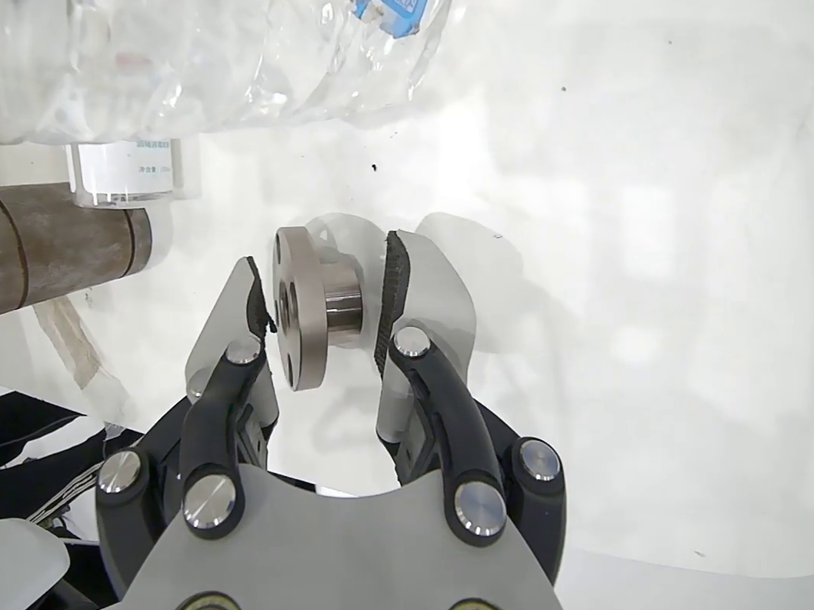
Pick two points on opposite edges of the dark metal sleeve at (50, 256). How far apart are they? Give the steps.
True size ≈ 4.8 cm
Edges: (31, 185), (61, 296)
Size in the image = √((61 - 31)² + (296 - 185)²) = 115 px
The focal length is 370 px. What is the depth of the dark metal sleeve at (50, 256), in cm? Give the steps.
Depth = focal length · true size / size in the image = 370 · 4.8 / 115 = 15.4 cm
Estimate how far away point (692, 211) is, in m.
0.097
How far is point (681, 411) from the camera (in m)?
0.108
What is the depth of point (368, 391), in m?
0.155
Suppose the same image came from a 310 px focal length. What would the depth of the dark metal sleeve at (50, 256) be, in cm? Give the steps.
Depth = focal length · true size / size in the image = 310 · 4.8 / 115 = 12.9 cm
